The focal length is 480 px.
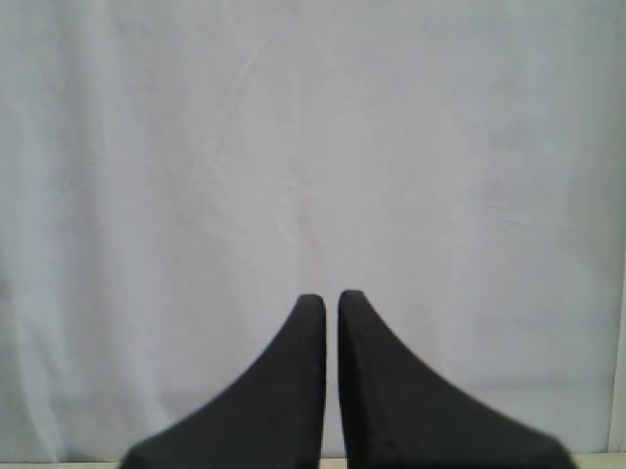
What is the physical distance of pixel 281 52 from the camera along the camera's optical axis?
69.6 cm

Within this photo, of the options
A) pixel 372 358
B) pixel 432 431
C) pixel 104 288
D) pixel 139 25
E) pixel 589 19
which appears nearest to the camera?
pixel 432 431

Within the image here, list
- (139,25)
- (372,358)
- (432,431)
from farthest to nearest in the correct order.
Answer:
(139,25)
(372,358)
(432,431)

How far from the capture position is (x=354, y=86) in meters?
0.694

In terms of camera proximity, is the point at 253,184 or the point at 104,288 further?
the point at 104,288

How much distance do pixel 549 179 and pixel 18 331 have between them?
86.2 centimetres

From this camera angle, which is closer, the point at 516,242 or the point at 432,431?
the point at 432,431

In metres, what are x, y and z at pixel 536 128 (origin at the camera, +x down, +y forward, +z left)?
(-0.122, 0.678, -0.313)

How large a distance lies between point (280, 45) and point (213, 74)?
0.351ft

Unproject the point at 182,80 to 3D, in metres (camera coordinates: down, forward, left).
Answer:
(-0.200, 0.717, 0.192)

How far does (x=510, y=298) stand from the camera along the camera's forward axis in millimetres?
715

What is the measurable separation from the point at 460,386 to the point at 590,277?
0.248 meters

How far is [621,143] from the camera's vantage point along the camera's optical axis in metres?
0.668

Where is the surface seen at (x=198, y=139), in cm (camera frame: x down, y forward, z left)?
(-11.5, 72.8, 17.2)

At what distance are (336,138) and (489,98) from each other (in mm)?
219

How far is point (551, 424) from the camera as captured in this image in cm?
72.9

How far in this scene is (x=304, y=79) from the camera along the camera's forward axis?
69.9cm

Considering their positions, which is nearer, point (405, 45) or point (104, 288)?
point (405, 45)

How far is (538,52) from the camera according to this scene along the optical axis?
66.3 centimetres

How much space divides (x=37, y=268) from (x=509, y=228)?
73.4cm

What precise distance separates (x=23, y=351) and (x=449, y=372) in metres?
0.689

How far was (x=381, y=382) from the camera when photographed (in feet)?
0.244

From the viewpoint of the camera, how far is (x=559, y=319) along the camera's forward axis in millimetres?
710
